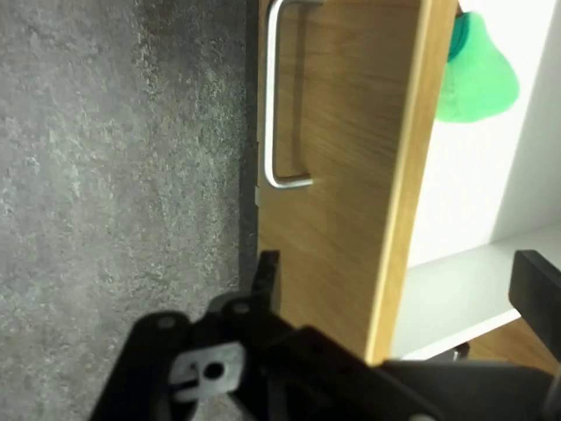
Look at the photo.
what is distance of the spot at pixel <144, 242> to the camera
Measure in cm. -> 107.8 cm
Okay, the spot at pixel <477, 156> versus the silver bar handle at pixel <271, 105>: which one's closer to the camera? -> the silver bar handle at pixel <271, 105>
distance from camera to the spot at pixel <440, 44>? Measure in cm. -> 17.8 cm
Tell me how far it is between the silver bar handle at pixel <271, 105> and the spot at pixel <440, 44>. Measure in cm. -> 9.8 cm
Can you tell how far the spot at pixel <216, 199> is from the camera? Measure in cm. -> 112.2 cm
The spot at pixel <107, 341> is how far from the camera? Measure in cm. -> 113.1 cm
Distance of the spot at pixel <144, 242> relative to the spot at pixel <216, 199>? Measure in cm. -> 20.5 cm
